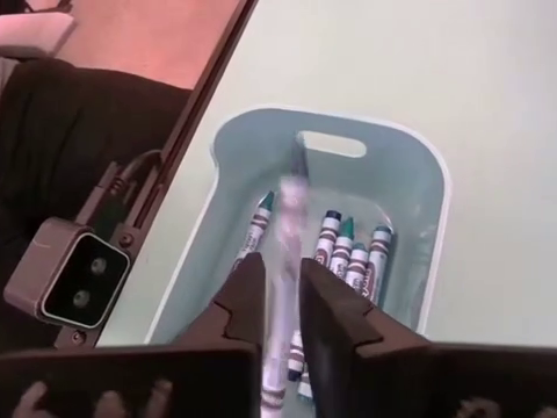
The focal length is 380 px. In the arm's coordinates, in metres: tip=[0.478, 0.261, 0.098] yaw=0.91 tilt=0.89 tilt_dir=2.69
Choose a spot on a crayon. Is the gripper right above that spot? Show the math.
Crayon: pixel (262, 214)
Going straight down, the gripper lands at: (314, 337)
Gap right in the image ≈ -0.023 m
Gap up in the image ≈ 0.066 m
Image right, in the arm's axes = (cos(yaw), sin(yaw)) = (cos(0.91), sin(0.91)) = (0.614, 0.790)
Image up, in the arm's axes = (-sin(yaw), cos(yaw)) = (-0.790, 0.614)
Move = gap right × image right + gap up × image up = -0.023 × (0.614, 0.790) + 0.066 × (-0.790, 0.614) = (-0.066, 0.022) m
Target = tip + move = (0.478, 0.261) + (-0.066, 0.022) = (0.412, 0.283) m
Distance to move = √((-0.066)² + 0.022²) = 0.070 m
Lined up (within 0.02 m)? 0.070 ≥ 0.02, so no
